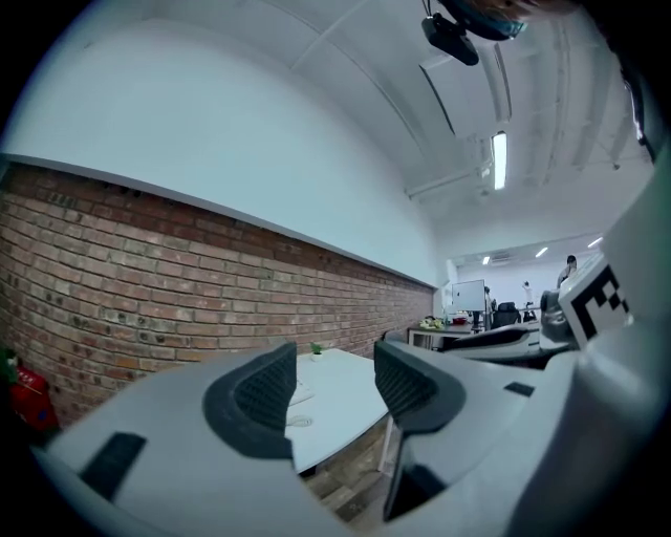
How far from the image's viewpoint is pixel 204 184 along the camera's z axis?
1.591 feet

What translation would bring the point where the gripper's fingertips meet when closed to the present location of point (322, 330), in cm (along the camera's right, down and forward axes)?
(-9.7, 35.7, 86.1)

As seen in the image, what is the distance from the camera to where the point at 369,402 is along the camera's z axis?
0.420 m

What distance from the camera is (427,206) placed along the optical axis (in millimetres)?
2996

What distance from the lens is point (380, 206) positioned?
146.7 cm

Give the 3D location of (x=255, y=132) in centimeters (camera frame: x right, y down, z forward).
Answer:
(-43.6, -72.6, 64.5)

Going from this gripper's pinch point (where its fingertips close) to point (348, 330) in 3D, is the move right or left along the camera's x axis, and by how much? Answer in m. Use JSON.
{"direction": "right", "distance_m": 0.084}

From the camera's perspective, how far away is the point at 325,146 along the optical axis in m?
1.028

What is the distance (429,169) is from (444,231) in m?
1.670

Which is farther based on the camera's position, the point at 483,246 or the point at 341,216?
the point at 483,246

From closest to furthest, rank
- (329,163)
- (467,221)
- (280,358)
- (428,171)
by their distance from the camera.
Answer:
(280,358)
(329,163)
(428,171)
(467,221)

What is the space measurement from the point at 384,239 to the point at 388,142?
1.481 m

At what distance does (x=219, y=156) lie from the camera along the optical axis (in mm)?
523

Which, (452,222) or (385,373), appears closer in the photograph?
(385,373)

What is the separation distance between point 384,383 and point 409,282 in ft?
7.299

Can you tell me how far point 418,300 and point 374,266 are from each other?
1.420 metres

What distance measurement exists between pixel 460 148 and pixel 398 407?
303.6cm

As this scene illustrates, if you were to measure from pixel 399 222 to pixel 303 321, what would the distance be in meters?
1.553

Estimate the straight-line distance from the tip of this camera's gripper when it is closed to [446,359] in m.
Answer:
0.067

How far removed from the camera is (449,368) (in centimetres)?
5.2

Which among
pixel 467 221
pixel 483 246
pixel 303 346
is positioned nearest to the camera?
pixel 303 346

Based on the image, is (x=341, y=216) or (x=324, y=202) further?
(x=341, y=216)

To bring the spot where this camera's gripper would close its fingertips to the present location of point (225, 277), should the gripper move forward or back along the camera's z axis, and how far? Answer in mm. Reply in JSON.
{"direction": "forward", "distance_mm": 527}

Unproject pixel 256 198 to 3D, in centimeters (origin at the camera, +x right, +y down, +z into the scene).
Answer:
(-36.3, -31.1, 64.3)

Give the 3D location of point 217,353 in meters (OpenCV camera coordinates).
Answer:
(-0.525, 0.386, 0.552)

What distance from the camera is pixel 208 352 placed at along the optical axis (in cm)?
52.4

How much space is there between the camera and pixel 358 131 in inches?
57.28
